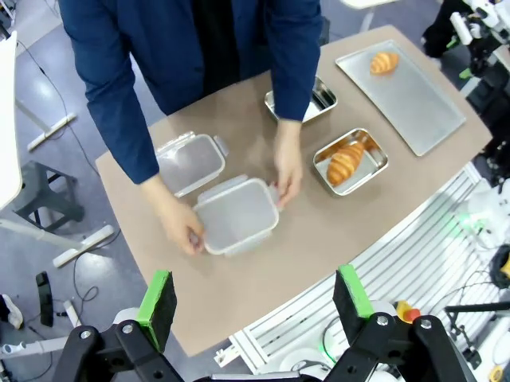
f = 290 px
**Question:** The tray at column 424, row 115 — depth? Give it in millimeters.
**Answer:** About 797 mm.

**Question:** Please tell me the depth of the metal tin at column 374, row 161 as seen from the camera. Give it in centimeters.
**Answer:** Around 73.8 cm.

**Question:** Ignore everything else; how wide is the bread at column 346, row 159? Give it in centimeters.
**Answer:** Roughly 6.7 cm.

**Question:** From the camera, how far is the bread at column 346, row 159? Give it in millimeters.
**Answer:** Depth: 694 mm.

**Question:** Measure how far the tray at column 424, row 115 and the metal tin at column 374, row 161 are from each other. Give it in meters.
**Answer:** I get 0.279 m.

